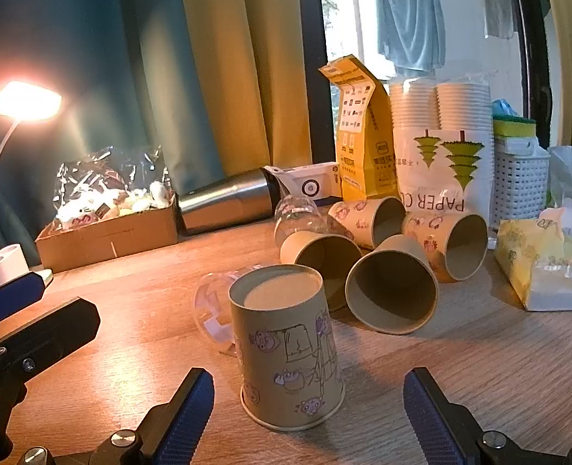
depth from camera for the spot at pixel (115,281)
About 41.7cm.
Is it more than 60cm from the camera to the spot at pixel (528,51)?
Yes.
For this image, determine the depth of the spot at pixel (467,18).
About 140.3cm.
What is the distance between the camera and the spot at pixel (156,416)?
About 8.1cm.
